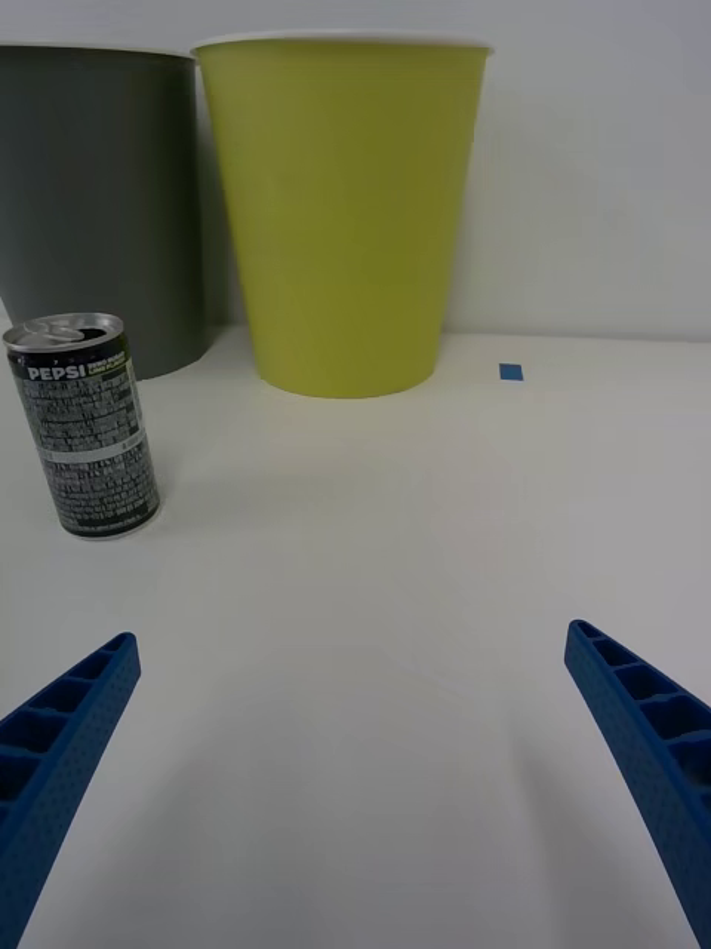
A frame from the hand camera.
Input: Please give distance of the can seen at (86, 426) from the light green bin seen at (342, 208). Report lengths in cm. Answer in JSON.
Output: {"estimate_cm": 21.6}
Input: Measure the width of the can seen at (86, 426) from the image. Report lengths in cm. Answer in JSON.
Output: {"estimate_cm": 5.0}
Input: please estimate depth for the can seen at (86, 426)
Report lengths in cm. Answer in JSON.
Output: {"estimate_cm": 26.6}
